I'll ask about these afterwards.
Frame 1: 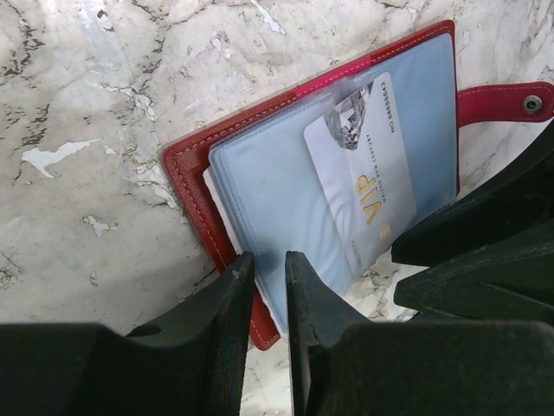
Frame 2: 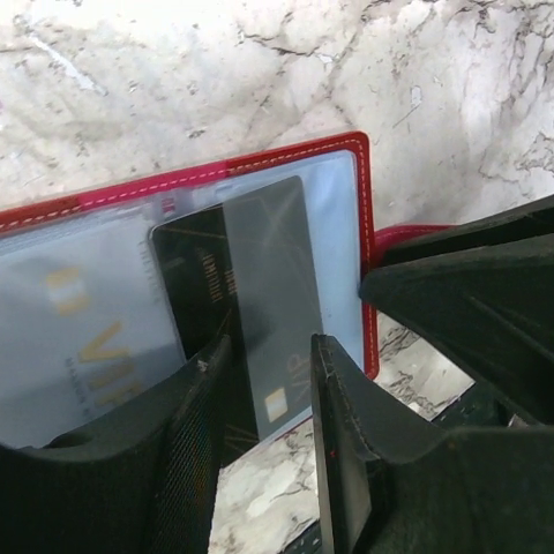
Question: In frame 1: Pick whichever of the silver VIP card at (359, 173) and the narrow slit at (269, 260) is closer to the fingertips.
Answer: the narrow slit

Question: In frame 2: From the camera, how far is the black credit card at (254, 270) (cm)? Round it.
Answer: 16 cm

